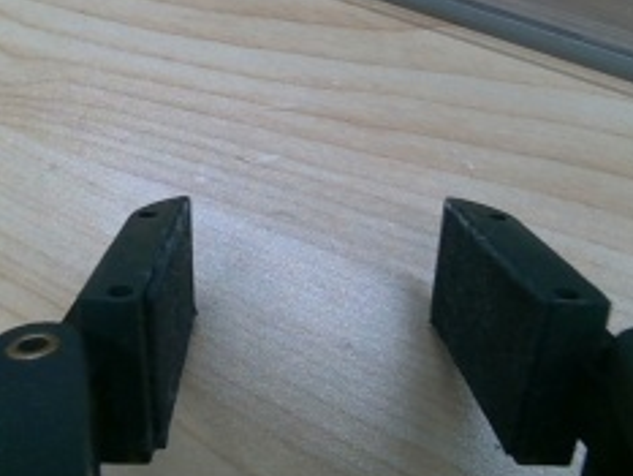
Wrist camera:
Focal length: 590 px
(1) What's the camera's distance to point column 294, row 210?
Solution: 119 millimetres
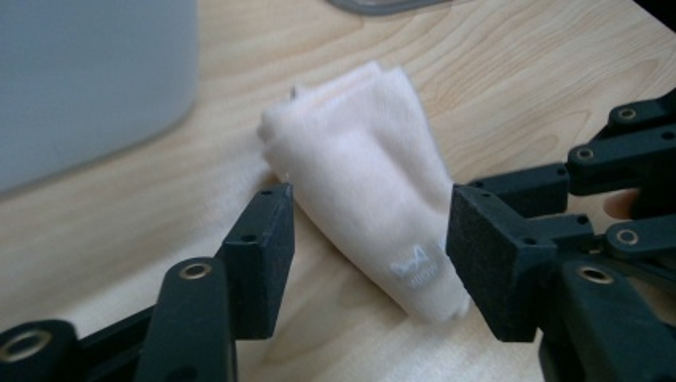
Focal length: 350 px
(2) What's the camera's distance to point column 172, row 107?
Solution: 124 millimetres
